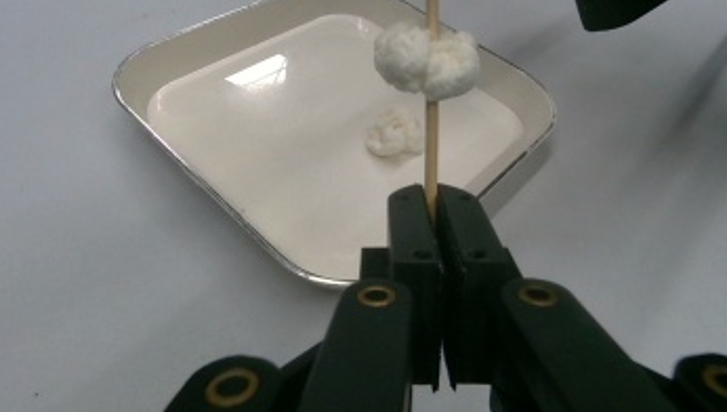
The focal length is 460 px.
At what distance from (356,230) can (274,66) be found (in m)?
0.104

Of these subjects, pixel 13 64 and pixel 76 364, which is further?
pixel 13 64

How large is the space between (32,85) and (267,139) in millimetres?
109

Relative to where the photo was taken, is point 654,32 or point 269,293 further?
point 654,32

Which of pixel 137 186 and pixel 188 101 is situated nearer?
pixel 137 186

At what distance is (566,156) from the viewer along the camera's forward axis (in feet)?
0.696

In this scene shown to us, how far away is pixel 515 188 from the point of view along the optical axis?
197mm

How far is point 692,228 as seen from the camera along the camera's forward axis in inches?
7.59

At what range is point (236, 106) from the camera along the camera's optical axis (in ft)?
0.680

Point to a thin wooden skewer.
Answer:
[431,125]

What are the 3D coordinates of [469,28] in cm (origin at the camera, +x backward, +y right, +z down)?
(-27.3, 6.5, -10.8)

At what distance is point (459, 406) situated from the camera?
140 mm

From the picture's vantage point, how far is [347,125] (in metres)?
0.207

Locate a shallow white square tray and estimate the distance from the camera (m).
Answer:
(196,34), 0.212 m

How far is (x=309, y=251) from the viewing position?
166 millimetres

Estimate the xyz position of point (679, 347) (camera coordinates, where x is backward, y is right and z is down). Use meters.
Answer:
(-0.158, 0.113, 0.050)

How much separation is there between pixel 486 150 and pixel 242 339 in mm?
131

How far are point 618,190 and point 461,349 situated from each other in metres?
0.163

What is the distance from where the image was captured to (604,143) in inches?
8.67
